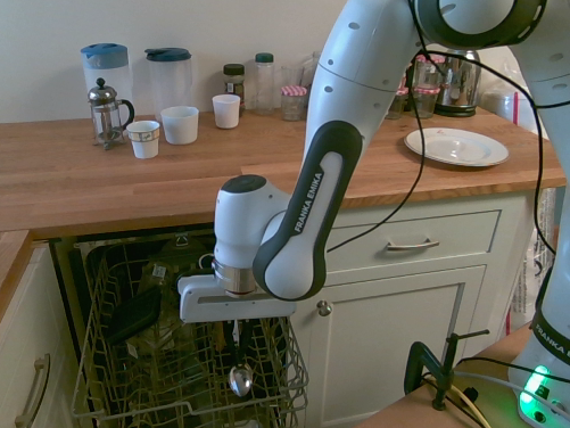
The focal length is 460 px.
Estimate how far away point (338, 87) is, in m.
0.582
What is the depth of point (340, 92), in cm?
58.1
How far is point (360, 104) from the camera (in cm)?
57.9
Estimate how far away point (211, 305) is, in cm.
75.8
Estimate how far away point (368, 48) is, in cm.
56.0
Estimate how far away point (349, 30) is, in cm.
57.0
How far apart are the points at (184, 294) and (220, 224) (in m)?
0.144
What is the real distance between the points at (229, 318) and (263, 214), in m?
0.210
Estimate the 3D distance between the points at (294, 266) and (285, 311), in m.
0.216
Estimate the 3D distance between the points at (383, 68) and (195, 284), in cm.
44.1
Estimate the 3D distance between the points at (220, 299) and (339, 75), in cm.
41.6
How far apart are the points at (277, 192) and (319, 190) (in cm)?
12.5
